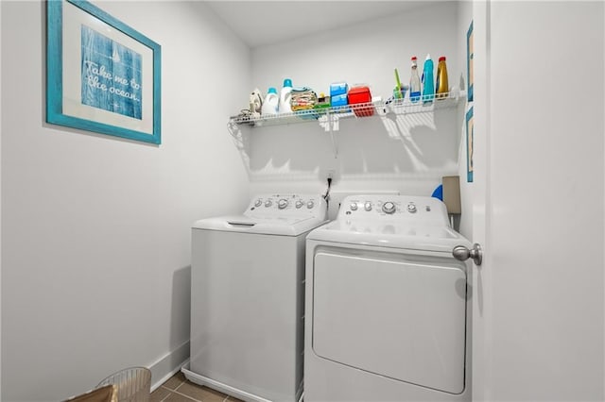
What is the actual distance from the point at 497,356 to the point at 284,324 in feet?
3.15

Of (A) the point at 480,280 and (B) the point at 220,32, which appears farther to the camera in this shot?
(B) the point at 220,32

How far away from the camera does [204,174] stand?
185cm

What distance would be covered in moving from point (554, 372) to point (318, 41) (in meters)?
2.42

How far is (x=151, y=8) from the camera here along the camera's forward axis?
1.44 m

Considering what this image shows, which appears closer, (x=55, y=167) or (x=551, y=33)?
(x=551, y=33)

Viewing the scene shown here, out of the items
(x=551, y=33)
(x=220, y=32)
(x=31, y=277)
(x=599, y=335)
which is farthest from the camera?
(x=220, y=32)

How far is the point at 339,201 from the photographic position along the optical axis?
202cm

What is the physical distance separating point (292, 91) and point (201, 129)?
76cm

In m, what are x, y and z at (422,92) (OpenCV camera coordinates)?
(0.79, -0.72, 1.63)

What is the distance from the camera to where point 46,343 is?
1045mm

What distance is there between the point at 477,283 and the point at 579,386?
46 cm

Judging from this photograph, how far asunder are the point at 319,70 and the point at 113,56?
146 cm

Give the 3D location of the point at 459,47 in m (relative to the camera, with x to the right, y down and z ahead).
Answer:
(1.03, -1.00, 1.61)

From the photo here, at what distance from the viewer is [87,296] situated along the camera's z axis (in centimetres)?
119

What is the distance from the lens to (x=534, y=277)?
42cm

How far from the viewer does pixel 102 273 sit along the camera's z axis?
4.08 ft

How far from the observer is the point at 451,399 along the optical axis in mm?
1014

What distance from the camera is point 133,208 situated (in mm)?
1377

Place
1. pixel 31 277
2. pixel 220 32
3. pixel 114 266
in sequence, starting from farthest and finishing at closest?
pixel 220 32
pixel 114 266
pixel 31 277

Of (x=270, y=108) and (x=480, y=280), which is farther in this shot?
(x=270, y=108)

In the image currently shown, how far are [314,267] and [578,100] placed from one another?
42.7 inches

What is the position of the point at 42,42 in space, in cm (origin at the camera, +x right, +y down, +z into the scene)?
(-107, -65, 101)
